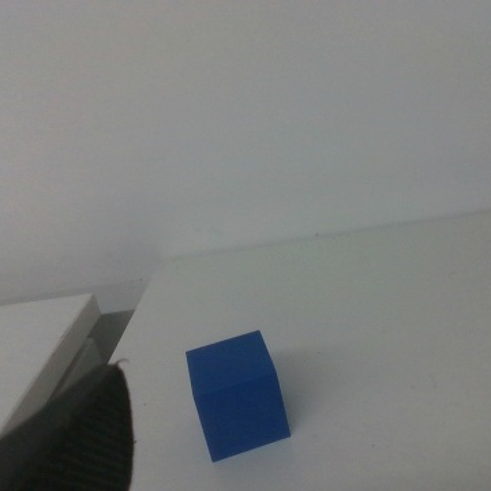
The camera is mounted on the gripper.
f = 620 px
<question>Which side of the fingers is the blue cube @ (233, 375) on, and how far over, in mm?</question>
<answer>43 to the left</answer>
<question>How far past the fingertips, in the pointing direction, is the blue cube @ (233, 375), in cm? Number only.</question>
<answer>21.1</answer>
